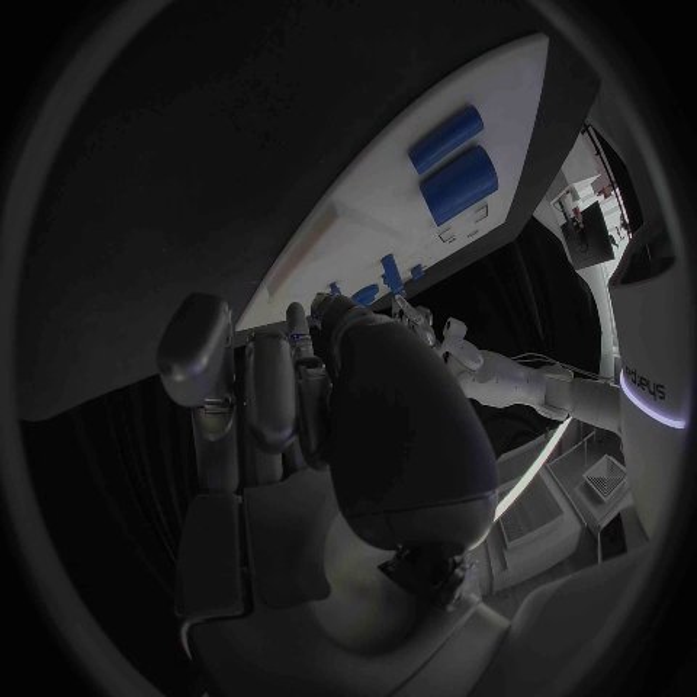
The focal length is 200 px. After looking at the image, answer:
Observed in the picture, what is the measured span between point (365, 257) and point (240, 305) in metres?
0.155

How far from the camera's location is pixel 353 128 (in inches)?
3.19

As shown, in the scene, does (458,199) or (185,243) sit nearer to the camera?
(185,243)

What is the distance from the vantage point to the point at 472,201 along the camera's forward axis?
119 millimetres

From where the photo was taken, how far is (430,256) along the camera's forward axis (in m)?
0.362

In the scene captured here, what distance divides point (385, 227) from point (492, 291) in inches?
30.75

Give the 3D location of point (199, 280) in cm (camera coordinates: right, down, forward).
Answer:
(-11.9, -4.4, 13.5)

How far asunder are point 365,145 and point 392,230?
0.113 metres

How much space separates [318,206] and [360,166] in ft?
0.125

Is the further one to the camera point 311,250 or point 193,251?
point 311,250

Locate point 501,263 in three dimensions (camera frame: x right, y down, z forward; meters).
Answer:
(0.671, -0.284, 0.639)

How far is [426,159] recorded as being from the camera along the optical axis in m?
0.095

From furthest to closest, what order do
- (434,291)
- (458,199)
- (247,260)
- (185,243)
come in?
(434,291) > (247,260) > (458,199) > (185,243)

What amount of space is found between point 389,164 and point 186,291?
6.99 inches

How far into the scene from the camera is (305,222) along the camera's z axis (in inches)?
5.34

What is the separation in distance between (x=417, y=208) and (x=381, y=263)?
9.5 cm

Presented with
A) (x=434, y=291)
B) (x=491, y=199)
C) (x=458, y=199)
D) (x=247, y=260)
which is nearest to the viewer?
(x=458, y=199)

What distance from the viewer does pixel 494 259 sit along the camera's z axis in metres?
0.653

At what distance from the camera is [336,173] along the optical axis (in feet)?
0.357

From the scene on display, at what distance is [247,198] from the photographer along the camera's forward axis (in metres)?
0.095

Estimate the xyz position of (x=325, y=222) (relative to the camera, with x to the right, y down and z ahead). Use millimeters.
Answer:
(-12, -71, 128)

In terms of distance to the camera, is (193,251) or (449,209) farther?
(449,209)

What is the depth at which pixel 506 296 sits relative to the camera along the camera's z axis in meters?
0.654
